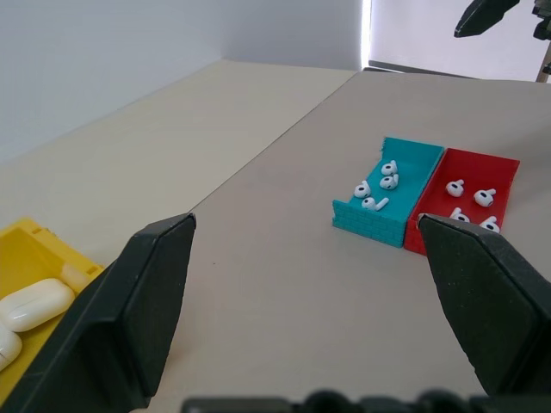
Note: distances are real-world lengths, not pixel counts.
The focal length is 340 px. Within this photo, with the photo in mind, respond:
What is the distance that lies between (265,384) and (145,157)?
1.280ft

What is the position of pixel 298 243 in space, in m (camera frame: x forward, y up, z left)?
(0.322, -0.033, -0.022)

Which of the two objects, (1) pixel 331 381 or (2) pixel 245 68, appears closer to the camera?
(1) pixel 331 381

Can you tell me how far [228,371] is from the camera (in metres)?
0.23

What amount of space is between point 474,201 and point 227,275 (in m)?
0.25

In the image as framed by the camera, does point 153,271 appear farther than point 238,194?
No

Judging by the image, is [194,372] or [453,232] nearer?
[453,232]

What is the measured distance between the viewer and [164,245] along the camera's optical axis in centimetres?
7.6

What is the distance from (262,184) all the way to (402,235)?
17.8 cm

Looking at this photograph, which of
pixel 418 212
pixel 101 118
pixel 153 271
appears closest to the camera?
pixel 153 271

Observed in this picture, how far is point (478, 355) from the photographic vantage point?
0.07 m

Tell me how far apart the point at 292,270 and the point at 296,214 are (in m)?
0.08

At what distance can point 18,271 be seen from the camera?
0.29 metres

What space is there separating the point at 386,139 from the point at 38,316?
1.253 feet

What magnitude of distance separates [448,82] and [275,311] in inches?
21.07

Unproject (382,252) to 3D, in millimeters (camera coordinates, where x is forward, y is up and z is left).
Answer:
(299, -39, -94)

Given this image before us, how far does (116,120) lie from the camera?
0.65 m

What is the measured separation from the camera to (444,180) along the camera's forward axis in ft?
1.19

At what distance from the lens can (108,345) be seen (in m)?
0.06

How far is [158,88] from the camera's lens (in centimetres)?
75.7

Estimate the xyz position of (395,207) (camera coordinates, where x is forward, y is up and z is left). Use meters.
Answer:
(0.343, 0.000, -0.121)

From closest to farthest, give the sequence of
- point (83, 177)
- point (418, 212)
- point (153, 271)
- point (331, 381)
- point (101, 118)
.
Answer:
point (153, 271) < point (331, 381) < point (418, 212) < point (83, 177) < point (101, 118)

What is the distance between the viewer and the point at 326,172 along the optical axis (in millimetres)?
413
